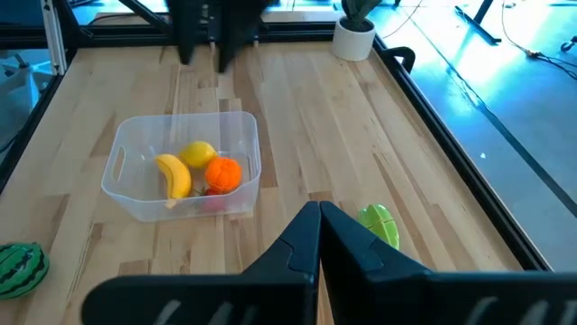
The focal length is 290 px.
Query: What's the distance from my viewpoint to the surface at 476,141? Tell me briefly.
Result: Maybe 2041 mm.
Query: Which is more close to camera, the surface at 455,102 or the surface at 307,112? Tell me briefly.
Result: The nearer one is the surface at 307,112.
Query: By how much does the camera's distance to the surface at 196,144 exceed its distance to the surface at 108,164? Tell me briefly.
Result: Something like 83 mm.
